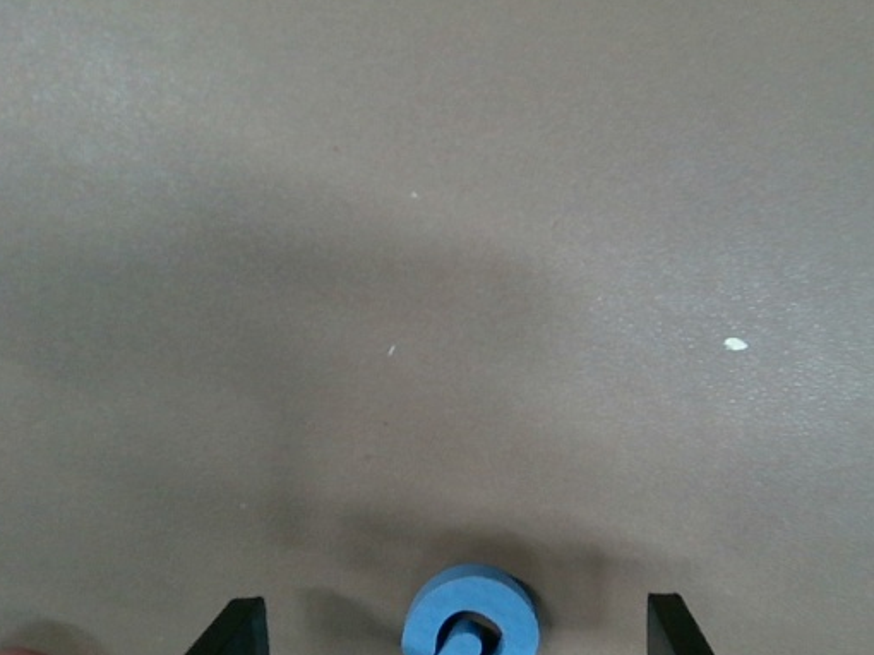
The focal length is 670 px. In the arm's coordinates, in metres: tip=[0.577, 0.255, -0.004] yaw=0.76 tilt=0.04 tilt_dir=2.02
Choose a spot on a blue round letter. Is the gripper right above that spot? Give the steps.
Blue round letter: at (470, 635)
Where the gripper would land: (457, 609)
Gap right in the picture: about 0.004 m
Gap up in the picture: about -0.002 m
Picture right, in the arm's axes = (cos(yaw), sin(yaw)) = (cos(0.76), sin(0.76)) = (0.725, 0.689)
Picture up, in the arm's axes = (-sin(yaw), cos(yaw)) = (-0.689, 0.725)
Move = gap right * picture right + gap up * picture up = 0.004 * (0.725, 0.689) + (-0.002) * (-0.689, 0.725) = (0.004, 0.001) m
Goal = tip + move = (0.577, 0.255) + (0.004, 0.001) = (0.581, 0.256) m
Length of the move = sqrt(0.004^2 + 0.001^2) = 0.004 m
Lined up (within 0.02 m)? 0.004 < 0.02, so yes
